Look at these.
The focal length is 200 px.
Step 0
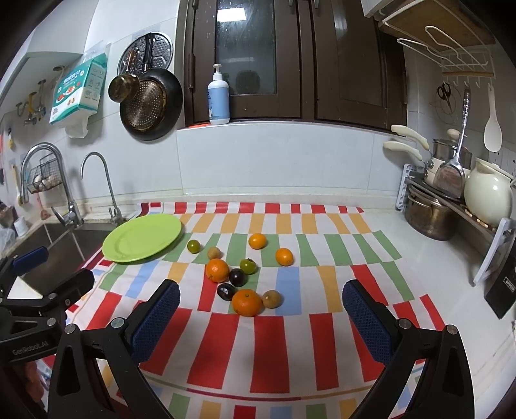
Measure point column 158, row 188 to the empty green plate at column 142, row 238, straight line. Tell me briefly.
~0.219 meters
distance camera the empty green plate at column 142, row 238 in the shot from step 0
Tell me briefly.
Roughly 0.433 meters from the viewpoint.
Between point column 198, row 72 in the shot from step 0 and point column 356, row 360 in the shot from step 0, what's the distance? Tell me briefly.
About 0.770 meters apart.
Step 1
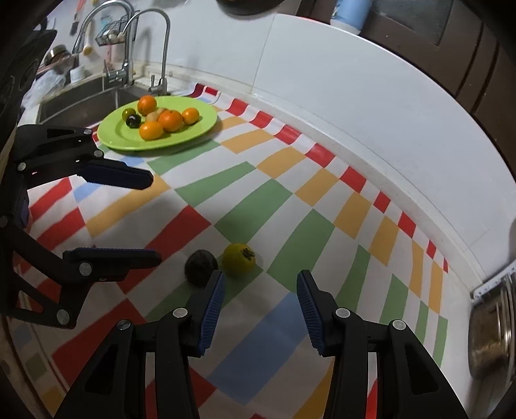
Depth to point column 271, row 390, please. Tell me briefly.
Maybe 0.117 meters.
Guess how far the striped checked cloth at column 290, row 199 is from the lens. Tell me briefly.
Its depth is about 0.254 meters.
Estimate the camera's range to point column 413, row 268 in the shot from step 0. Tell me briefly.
Close to 0.318 meters.
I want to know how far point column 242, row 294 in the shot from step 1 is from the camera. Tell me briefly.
That's 0.166 meters.
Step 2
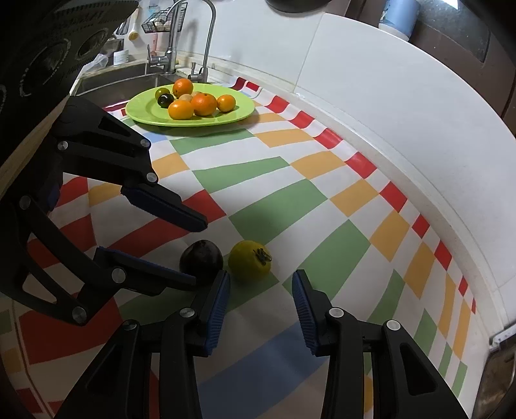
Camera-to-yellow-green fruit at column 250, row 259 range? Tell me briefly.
0.122 meters, roughly.
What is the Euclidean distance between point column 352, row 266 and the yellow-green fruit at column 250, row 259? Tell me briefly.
The distance is about 0.105 meters.
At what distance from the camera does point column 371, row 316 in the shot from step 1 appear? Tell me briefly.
I'd estimate 0.178 meters.
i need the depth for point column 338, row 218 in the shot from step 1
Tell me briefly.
Estimated at 0.258 meters.
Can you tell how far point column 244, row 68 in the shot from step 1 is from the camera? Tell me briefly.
The depth is 0.340 meters.
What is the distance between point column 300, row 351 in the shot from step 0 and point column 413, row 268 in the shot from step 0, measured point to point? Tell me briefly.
Just about 0.299 meters.
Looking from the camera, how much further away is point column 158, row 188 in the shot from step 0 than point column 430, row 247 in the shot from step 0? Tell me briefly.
Something like 0.207 meters.
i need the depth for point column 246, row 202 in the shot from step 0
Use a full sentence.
Point column 246, row 202 in the shot from step 0 sits about 0.585 meters away.
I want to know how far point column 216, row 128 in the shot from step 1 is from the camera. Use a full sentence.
The camera is 0.323 meters from point column 216, row 128 in the shot from step 1.
